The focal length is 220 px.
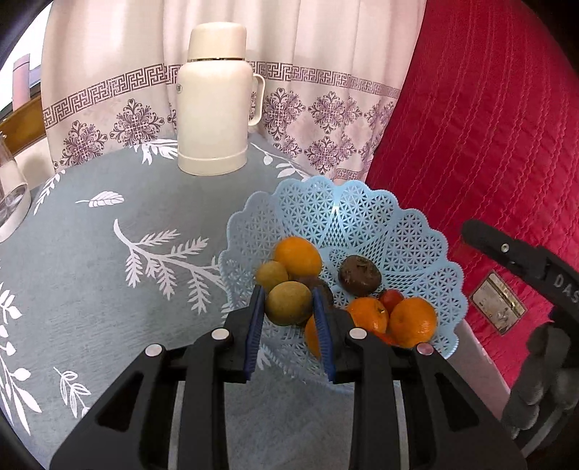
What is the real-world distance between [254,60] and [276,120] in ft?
0.631

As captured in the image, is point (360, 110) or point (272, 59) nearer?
point (272, 59)

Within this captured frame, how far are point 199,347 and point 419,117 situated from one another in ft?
3.528

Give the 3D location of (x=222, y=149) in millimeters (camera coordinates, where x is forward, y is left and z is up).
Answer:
(313, 99, 134)

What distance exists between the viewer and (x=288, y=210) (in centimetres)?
23.2

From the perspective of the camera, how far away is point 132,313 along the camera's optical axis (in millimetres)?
151

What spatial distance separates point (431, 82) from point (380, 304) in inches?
40.82

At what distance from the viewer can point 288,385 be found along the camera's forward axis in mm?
135

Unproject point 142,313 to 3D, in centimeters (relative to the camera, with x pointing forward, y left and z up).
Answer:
(15.4, 12.4, -6.6)

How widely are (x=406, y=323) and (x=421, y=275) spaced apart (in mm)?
83

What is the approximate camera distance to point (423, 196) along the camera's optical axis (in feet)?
2.664

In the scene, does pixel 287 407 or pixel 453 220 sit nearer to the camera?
pixel 287 407

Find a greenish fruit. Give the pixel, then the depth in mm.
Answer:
(288, 303), 111 mm

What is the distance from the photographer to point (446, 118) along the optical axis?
64.1 cm

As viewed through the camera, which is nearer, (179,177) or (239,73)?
(239,73)

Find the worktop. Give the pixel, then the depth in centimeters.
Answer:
(109, 275), 17.1 centimeters

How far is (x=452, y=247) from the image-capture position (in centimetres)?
72.8

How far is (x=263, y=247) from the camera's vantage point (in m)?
0.204

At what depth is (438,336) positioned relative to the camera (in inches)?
5.20
